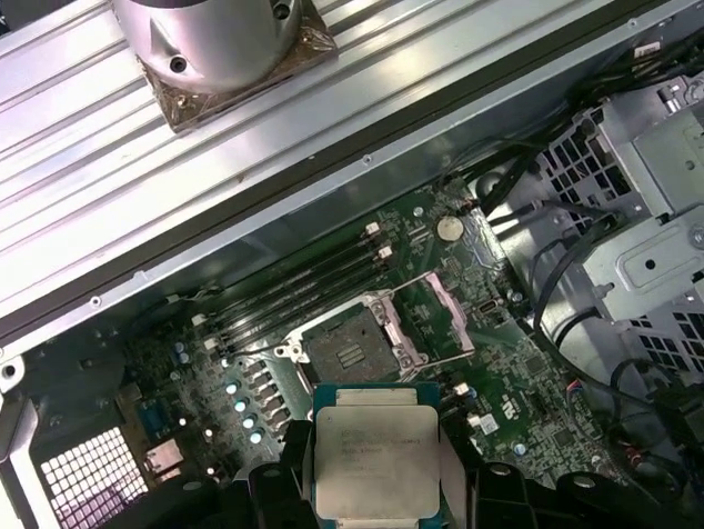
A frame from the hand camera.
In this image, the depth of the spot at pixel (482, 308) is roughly 0.330 meters.
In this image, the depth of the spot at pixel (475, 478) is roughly 0.114 meters.
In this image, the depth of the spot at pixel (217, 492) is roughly 0.105 meters.
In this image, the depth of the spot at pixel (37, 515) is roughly 0.204 meters.
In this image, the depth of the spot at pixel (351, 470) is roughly 0.149 meters.
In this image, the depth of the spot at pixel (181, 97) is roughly 0.370 meters.
